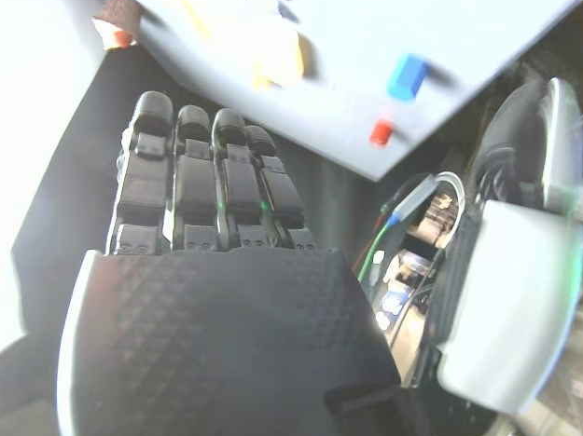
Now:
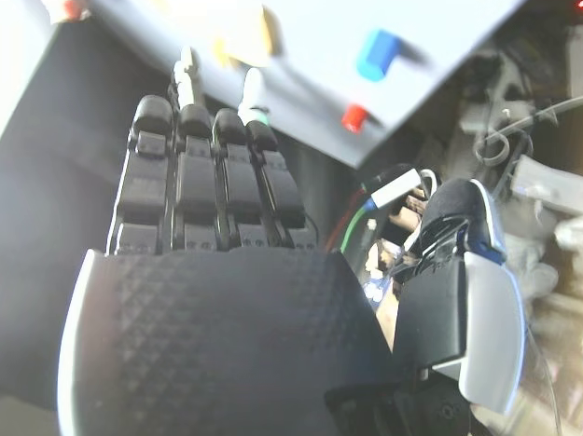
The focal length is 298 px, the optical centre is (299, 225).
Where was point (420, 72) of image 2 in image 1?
[447, 91]
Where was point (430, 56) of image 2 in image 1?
[457, 77]
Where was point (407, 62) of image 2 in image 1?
[435, 83]
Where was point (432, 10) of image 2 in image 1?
[460, 36]
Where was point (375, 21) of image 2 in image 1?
[404, 47]
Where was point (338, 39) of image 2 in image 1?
[369, 62]
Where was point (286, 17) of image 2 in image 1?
[321, 43]
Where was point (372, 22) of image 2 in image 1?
[401, 48]
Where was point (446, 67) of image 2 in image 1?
[471, 85]
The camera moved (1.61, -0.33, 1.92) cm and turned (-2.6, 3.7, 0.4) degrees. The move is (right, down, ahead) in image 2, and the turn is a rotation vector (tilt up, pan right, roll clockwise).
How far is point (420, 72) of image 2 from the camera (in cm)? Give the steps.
Match in image 1: (447, 91)
Lens distortion: small
Corrected for the turn = (447, 91) rotated by (2.6, -3.7, -0.4) degrees = (426, 78)
Disparity in x = 426 − 420 = 6 px, too small to triangulate
Estimated depth ≈ 30.8 cm
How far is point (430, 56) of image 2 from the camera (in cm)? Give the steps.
Match in image 1: (457, 77)
Lens distortion: too large to triangulate
Estimated depth ≈ 27.8 cm
